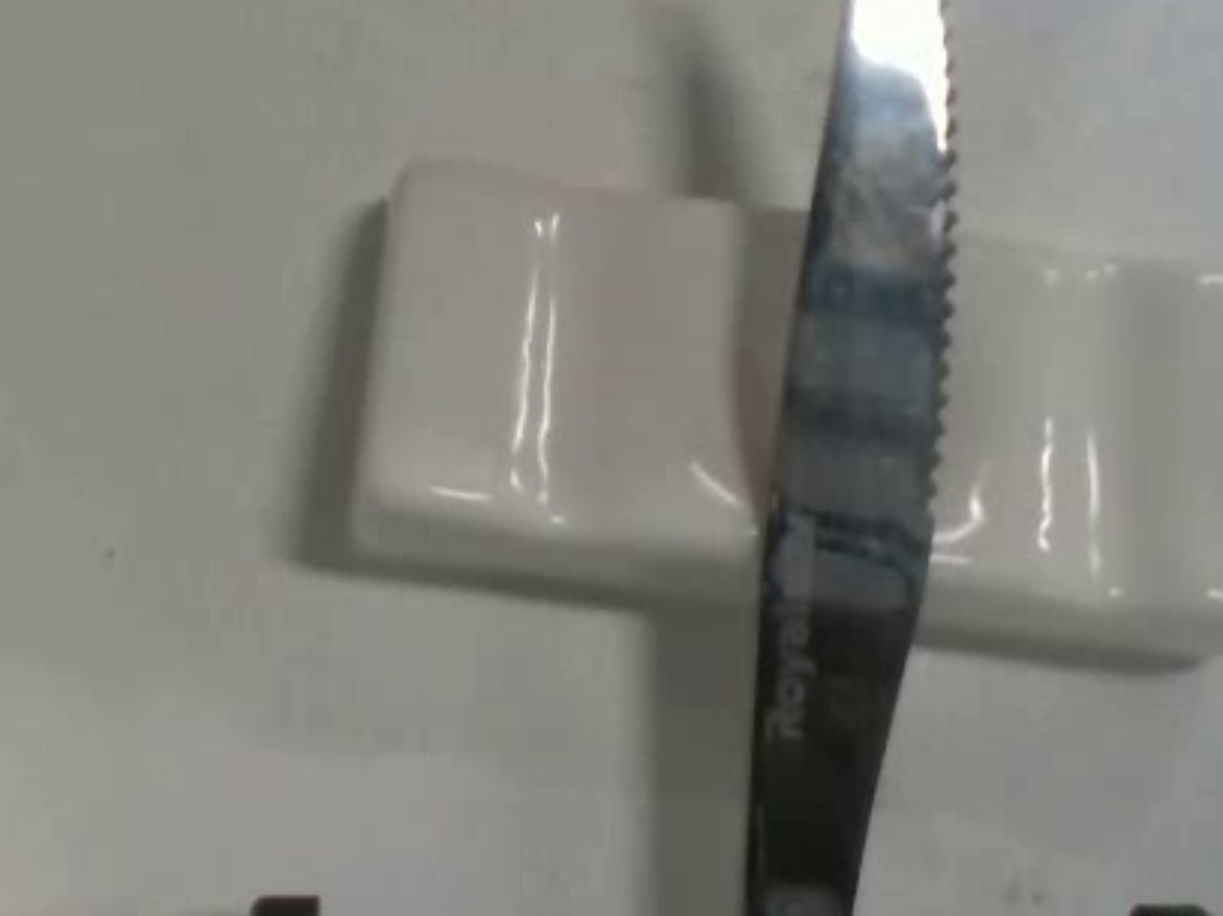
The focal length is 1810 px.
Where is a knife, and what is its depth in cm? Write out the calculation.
Pixel: (848, 518)
Endpoints: (765, 576), (920, 593)
Size in pixels = √((920 − 765)² + (593 − 576)²) = 156 px
Actual size ≈ 1.6 cm
Distance = focal length × actual size / size in pixels = 1810 × 1.6 / 156 = 18.6 cm
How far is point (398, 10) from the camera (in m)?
0.207
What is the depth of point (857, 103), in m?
0.185
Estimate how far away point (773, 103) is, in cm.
21.0
